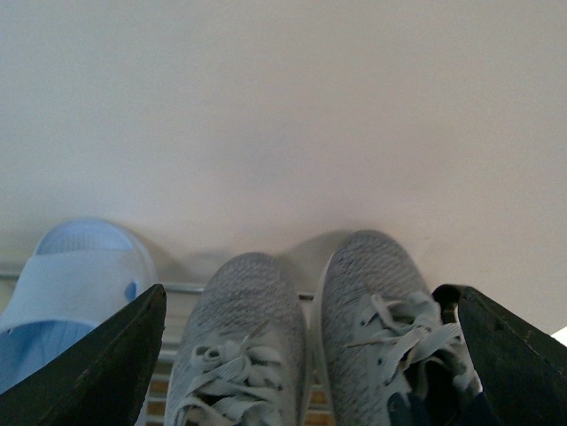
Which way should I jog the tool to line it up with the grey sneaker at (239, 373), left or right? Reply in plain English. Left!
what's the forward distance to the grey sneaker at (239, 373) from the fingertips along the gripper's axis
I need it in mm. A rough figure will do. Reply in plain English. About 33 mm along the axis.
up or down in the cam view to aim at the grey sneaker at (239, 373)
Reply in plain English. In the picture, down.
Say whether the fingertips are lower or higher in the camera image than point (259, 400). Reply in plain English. In the camera image, the fingertips appear higher than point (259, 400).
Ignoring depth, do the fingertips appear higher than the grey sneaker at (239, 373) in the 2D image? Yes.
